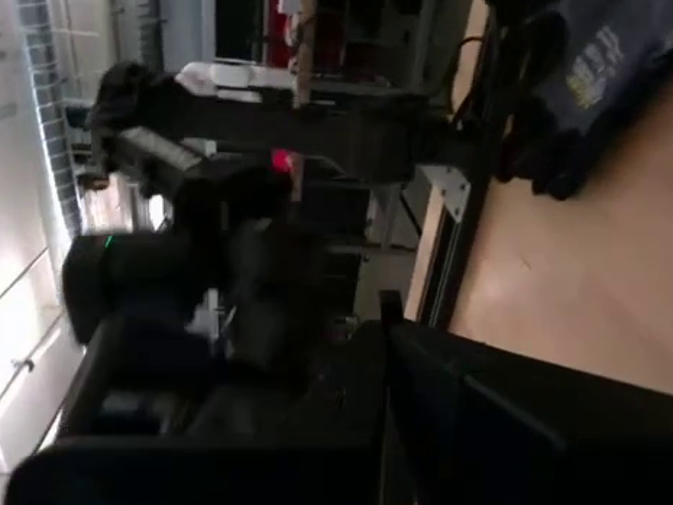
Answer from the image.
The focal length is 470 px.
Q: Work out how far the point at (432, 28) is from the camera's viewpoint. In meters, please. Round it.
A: 2.8 meters.
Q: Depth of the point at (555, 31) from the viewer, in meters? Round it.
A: 0.3 meters.
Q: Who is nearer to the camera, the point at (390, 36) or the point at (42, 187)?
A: The point at (390, 36).
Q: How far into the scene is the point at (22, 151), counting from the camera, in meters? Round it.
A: 3.6 meters.
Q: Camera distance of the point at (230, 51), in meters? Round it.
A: 3.6 meters.
